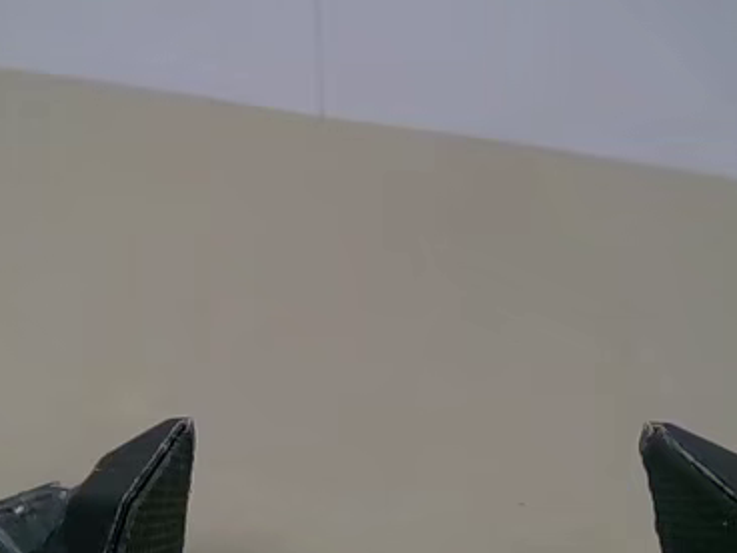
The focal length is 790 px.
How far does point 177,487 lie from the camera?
94 mm

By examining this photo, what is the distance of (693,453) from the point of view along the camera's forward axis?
0.092 meters

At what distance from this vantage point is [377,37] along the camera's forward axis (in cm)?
61.1

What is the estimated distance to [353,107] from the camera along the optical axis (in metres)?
0.647

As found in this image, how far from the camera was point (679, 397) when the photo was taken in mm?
356

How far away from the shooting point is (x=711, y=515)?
0.085 m

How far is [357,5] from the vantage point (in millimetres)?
603

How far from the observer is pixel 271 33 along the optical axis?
2.096ft

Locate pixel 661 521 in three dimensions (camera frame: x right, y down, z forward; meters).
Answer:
(0.037, 0.031, 0.099)

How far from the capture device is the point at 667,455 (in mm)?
97
